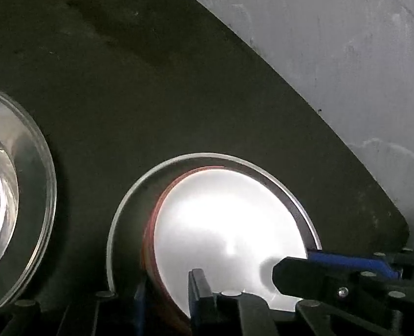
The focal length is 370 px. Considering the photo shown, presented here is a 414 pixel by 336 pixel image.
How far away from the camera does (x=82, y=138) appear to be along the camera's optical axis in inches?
9.61

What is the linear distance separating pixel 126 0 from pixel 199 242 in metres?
0.270

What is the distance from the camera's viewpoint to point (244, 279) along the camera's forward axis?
0.185 metres

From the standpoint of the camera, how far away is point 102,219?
22.3 centimetres

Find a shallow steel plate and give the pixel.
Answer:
(126, 207)

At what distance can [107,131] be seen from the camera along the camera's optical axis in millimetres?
255

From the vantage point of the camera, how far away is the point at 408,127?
0.307m

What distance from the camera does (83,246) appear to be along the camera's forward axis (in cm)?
21.0

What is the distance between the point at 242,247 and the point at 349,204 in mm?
173

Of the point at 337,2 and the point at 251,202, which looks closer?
the point at 251,202

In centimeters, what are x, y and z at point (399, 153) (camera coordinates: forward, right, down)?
(32.6, 19.0, -1.6)

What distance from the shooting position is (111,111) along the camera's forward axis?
0.264 m

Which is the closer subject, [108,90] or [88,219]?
[88,219]

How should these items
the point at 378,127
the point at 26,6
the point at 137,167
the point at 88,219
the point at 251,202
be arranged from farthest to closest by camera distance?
1. the point at 378,127
2. the point at 26,6
3. the point at 137,167
4. the point at 88,219
5. the point at 251,202

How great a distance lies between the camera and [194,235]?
176 millimetres

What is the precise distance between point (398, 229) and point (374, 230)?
0.041 m

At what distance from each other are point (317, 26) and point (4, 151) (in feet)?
0.929

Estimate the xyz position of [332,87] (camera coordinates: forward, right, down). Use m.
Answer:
(0.342, 0.124, -0.080)
